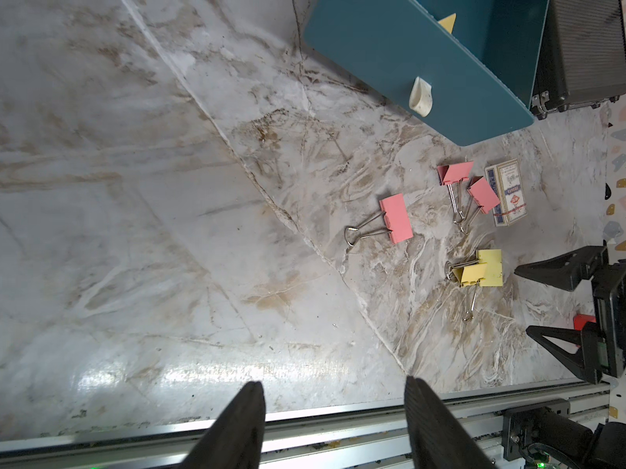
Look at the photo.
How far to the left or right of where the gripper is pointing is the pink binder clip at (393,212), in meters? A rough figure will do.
Right by 0.07 meters.
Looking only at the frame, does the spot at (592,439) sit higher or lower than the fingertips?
Lower.
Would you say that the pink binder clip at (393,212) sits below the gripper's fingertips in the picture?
No.
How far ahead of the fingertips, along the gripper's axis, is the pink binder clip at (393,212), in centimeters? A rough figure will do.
22 centimeters.
